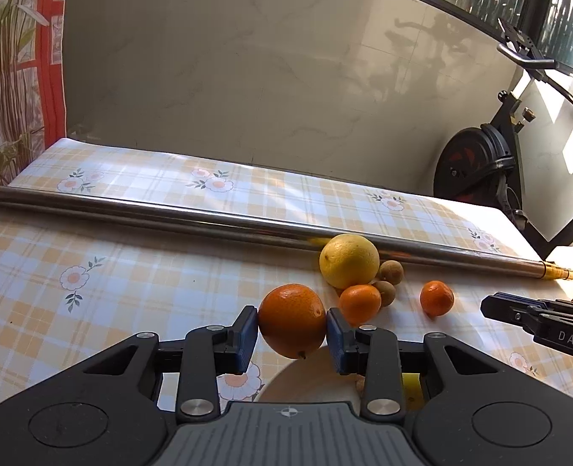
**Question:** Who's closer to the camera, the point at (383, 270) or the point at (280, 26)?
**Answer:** the point at (383, 270)

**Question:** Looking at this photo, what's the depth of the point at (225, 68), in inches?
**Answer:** about 48.3 inches

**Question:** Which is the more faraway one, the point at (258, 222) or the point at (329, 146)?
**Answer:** the point at (329, 146)

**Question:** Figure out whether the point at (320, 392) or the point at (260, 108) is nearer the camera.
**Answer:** the point at (320, 392)

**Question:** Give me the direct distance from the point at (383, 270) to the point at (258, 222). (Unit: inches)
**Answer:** about 5.7 inches

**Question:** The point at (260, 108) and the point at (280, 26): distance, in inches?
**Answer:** about 15.2 inches

